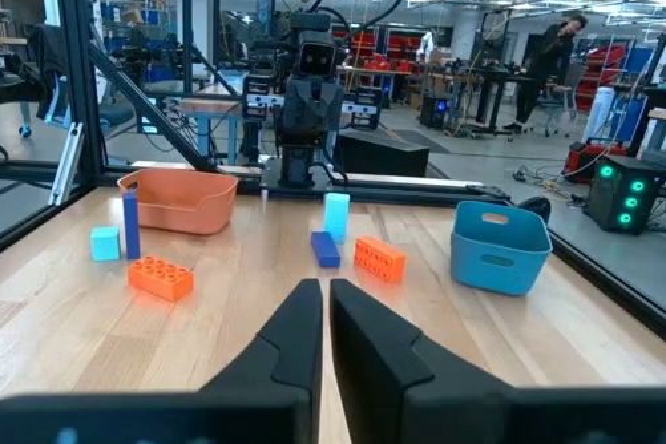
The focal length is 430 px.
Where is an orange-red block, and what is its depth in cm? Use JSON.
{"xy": [160, 277], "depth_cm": 42.7}
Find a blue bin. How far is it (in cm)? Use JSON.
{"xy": [517, 229], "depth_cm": 56.3}
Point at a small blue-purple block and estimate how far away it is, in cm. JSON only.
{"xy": [325, 249], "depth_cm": 53.3}
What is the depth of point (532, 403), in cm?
3.4
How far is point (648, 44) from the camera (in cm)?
455.1
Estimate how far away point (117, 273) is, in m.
0.47
